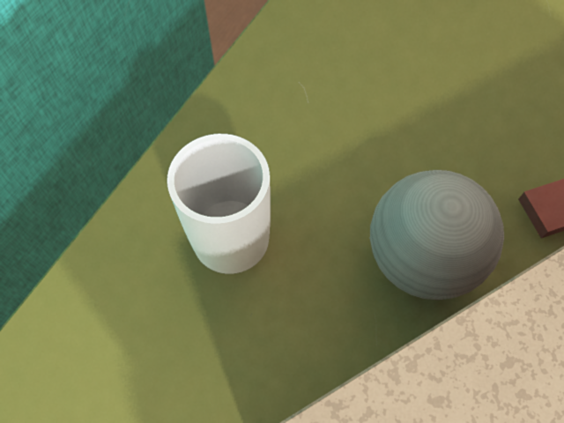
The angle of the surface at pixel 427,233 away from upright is 60 deg.
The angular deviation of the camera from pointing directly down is 26 deg.
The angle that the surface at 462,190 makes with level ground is 21 deg.
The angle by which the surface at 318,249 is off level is 0 deg.
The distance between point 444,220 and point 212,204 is 4.5 in.
